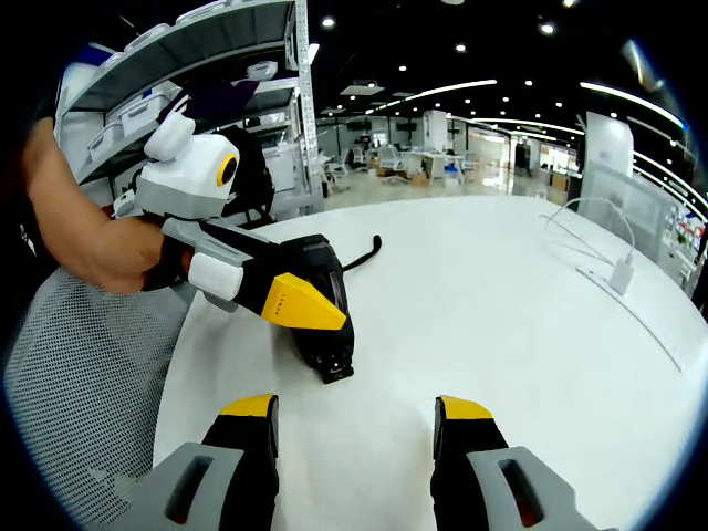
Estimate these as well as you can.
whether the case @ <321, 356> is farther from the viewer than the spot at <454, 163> No.
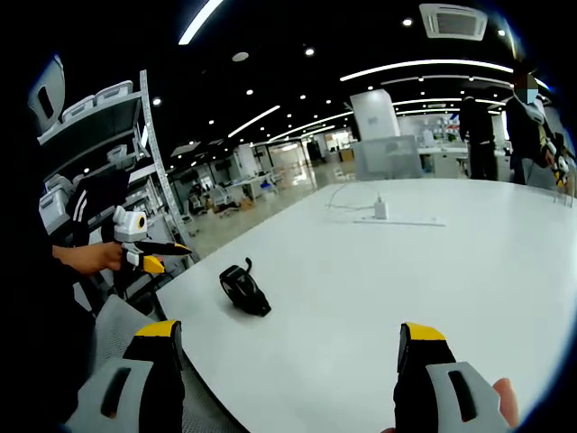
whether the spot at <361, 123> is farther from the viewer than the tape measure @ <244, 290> Yes.
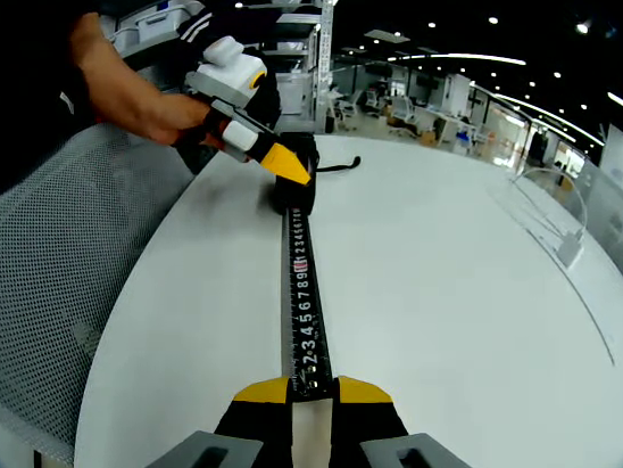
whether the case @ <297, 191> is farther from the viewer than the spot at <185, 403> Yes.
